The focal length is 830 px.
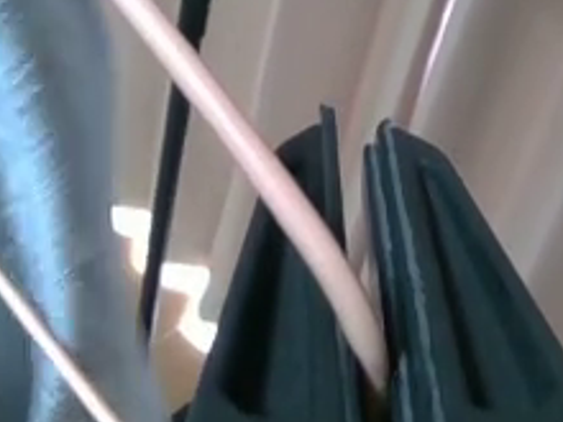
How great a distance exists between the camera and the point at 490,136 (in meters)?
0.92

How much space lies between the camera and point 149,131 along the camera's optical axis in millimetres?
1373

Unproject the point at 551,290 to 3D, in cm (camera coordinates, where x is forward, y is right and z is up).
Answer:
(97.2, 31.5, -9.2)

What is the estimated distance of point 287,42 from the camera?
1.07m

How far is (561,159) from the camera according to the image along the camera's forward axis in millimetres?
892

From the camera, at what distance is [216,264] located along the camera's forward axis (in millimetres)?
1424

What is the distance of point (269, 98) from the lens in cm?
113.9

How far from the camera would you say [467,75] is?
91.3cm

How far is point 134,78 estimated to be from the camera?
132.1 centimetres

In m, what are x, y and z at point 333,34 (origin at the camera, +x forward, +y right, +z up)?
(0.996, 0.063, 0.212)

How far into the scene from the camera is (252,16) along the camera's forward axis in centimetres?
109.0
